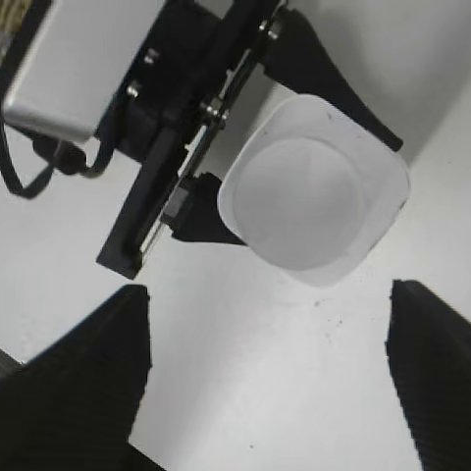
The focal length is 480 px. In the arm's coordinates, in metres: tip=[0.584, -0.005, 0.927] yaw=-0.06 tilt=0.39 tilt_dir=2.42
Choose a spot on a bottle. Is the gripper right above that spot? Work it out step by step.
Bottle: pixel (385, 202)
Where the gripper would land: (299, 281)
Offset right in the image ≈ 0.023 m
Offset up in the image ≈ 0.021 m
Image right, in the arm's axes = (cos(yaw), sin(yaw)) = (cos(-0.06), sin(-0.06)) = (0.998, -0.060)
Image up, in the arm's axes = (-sin(yaw), cos(yaw)) = (0.060, 0.998)
Move = offset right · image right + offset up · image up = 0.023 · (0.998, -0.060) + 0.021 · (0.060, 0.998) = (0.024, 0.020) m
New position = tip + move = (0.584, -0.005) + (0.024, 0.020) = (0.608, 0.015) m
Distance to move = √(0.024² + 0.020²) = 0.031 m
Lined up (within 0.02 m)? 0.031 ≥ 0.02, so no
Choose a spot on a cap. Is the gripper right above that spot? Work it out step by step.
Cap: pixel (302, 191)
Where the gripper would land: (299, 281)
Offset right in the image ≈ 0.000 m
Offset up in the image ≈ 0.028 m
Image right, in the arm's axes = (cos(yaw), sin(yaw)) = (cos(-0.06), sin(-0.06)) = (0.998, -0.060)
Image up, in the arm's axes = (-sin(yaw), cos(yaw)) = (0.060, 0.998)
Move = offset right · image right + offset up · image up = 0.000 · (0.998, -0.060) + 0.028 · (0.060, 0.998) = (0.002, 0.028) m
New position = tip + move = (0.584, -0.005) + (0.002, 0.028) = (0.586, 0.023) m
Distance to move = √(0.002² + 0.028²) = 0.028 m
Lined up (within 0.02 m)? 0.028 ≥ 0.02, so no
